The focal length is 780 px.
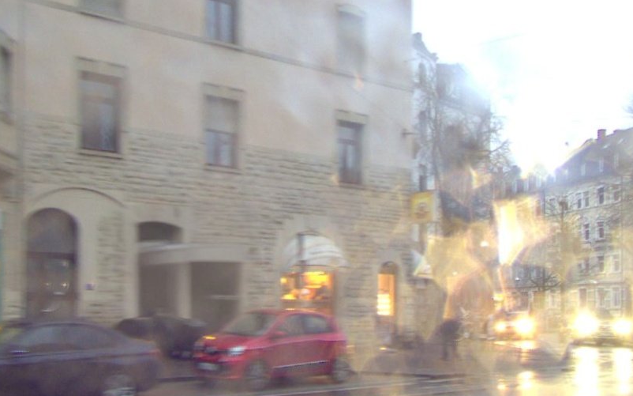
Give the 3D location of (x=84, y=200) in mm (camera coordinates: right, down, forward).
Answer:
(-5956, 35, 19520)

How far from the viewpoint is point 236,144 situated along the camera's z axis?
22942mm

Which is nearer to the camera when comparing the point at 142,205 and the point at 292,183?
the point at 142,205

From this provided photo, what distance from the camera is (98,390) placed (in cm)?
1235

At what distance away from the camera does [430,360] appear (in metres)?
20.4

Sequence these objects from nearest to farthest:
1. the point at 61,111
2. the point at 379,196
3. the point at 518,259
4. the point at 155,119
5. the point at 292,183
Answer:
the point at 61,111 → the point at 155,119 → the point at 292,183 → the point at 379,196 → the point at 518,259

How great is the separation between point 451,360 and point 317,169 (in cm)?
727

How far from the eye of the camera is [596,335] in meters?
34.8

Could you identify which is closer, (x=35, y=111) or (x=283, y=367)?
(x=283, y=367)

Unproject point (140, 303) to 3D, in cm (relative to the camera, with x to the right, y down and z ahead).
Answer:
(-453, 257, 1943)

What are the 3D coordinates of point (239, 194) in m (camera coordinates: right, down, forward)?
(-2.28, -0.11, 22.75)

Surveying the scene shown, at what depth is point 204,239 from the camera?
74.6 feet

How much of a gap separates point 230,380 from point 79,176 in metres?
7.35

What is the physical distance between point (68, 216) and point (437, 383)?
10154mm

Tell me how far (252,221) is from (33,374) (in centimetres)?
1163

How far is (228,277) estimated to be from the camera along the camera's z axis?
22.7 meters

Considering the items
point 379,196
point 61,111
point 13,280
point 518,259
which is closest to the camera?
point 13,280

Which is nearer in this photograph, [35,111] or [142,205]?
[35,111]

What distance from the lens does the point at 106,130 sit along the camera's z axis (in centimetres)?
2001

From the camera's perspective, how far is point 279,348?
15.6 meters

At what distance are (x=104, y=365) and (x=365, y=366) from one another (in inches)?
301

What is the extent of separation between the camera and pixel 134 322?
1924 centimetres

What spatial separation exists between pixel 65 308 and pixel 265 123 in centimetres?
821
